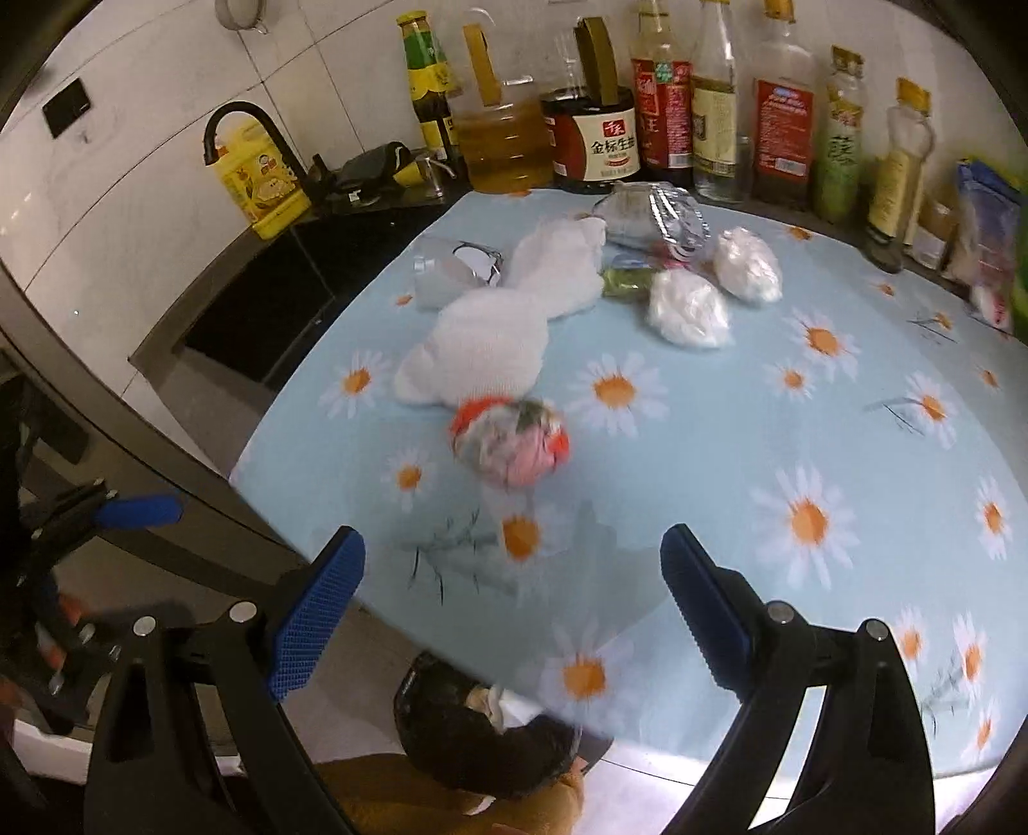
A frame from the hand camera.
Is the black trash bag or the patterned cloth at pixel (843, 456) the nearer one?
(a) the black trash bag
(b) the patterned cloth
(b) the patterned cloth
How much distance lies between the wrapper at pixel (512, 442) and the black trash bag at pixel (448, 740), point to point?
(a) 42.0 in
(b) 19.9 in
(b) 19.9 in
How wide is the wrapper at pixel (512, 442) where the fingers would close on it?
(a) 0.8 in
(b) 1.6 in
(b) 1.6 in
